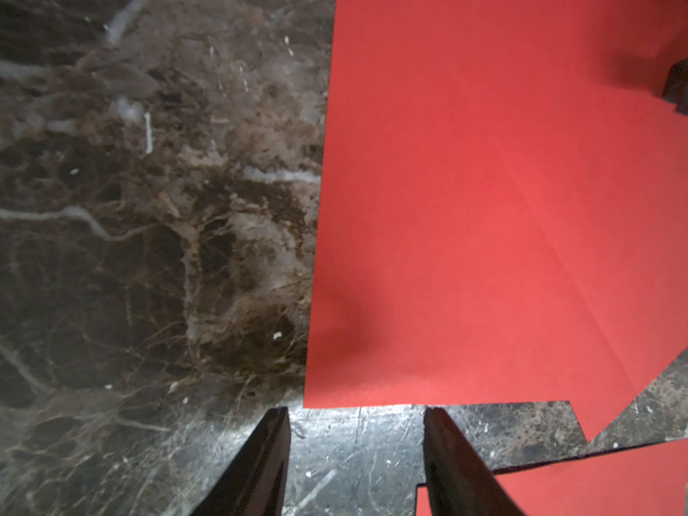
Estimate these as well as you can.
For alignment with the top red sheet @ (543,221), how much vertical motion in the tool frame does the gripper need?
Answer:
4.1 centimetres up
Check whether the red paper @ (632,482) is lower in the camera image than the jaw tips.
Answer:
yes
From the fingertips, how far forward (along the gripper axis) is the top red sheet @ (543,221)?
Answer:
6.8 centimetres
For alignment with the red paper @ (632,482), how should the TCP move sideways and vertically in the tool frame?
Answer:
16.0 centimetres to the right, then 9.6 centimetres down
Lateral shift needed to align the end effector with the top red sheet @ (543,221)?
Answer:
9.0 centimetres to the right
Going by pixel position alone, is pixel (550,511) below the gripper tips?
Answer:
yes
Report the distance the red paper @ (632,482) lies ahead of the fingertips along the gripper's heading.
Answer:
3.1 centimetres
